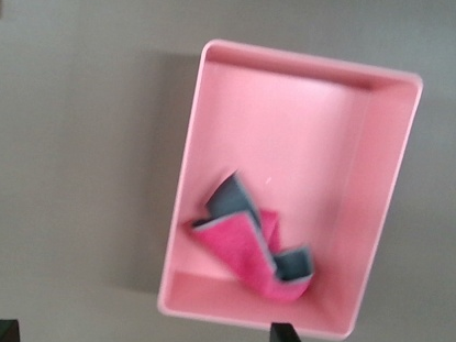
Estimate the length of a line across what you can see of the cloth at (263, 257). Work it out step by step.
True size ≈ 18.4 cm
Edge pixels: (209, 199), (300, 296)
Size in pixels = √((300 - 209)² + (296 - 199)²) = 133 px
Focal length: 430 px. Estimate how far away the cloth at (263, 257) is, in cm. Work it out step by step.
Distance = focal length × true size / size in pixels = 430 × 18.4 / 133 = 59.5 cm
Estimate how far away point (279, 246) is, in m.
0.599
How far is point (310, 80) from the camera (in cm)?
54.8
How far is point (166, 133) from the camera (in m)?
0.566
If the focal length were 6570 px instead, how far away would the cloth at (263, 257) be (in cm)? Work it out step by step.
Distance = focal length × true size / size in pixels = 6570 × 18.4 / 133 = 908.9 cm
